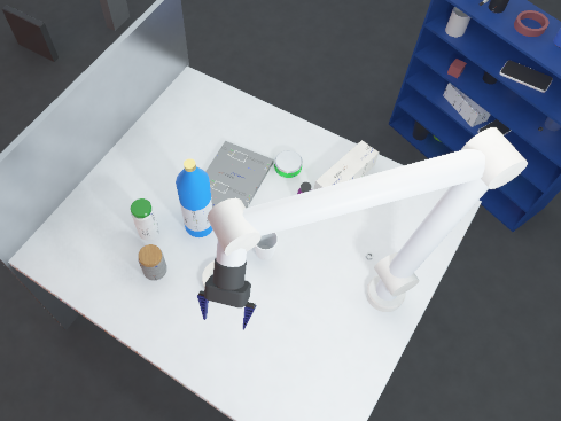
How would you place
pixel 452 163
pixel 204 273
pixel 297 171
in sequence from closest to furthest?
pixel 452 163 < pixel 204 273 < pixel 297 171

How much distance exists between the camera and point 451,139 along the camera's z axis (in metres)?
2.387

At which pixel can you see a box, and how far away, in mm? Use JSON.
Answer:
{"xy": [349, 166], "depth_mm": 1644}

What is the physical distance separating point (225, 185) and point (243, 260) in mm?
640

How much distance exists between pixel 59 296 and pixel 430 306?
1.385 metres

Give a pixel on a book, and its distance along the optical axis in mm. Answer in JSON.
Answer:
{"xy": [236, 173], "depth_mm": 1673}

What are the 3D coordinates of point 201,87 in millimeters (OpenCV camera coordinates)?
(-276, -424, 1873)

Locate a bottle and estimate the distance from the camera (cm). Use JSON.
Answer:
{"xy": [194, 199], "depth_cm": 139.3}

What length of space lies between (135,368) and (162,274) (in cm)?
66.6

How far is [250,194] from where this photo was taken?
64.45 inches

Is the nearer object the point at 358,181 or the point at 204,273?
the point at 358,181

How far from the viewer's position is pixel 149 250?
1435 millimetres

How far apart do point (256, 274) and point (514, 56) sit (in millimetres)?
1239

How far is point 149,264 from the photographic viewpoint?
4.641 ft

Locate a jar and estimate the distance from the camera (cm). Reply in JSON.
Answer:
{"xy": [152, 262], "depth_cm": 141.8}

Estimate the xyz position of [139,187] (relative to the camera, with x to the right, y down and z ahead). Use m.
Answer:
(-0.440, -0.072, 1.655)

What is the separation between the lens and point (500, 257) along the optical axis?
228.7 cm

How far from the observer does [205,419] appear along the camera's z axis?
189.4cm

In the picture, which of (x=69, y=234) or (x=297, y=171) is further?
(x=297, y=171)

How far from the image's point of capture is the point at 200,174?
4.480ft

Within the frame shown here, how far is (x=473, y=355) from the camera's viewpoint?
6.813ft
